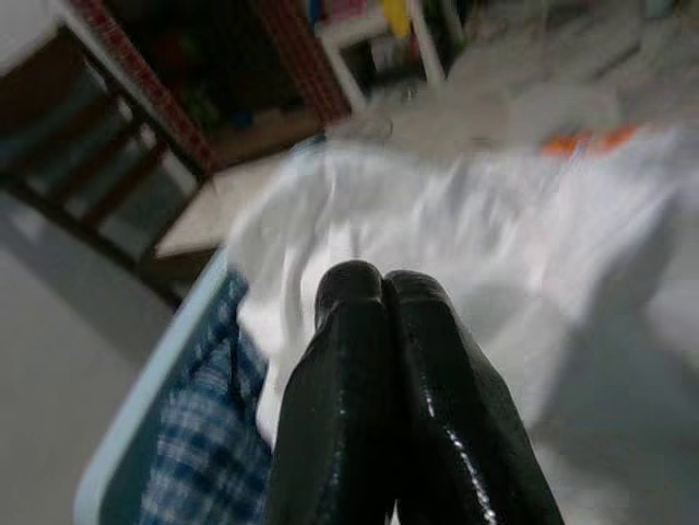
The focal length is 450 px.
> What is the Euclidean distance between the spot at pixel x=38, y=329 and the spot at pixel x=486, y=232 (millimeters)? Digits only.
954
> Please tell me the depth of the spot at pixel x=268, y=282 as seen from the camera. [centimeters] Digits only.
25.4
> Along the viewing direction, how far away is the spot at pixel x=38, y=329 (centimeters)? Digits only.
86.2
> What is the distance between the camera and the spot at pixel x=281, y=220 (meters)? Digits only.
0.248
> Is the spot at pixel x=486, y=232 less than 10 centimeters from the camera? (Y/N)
N.
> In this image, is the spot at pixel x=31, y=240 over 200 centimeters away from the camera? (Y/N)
N.
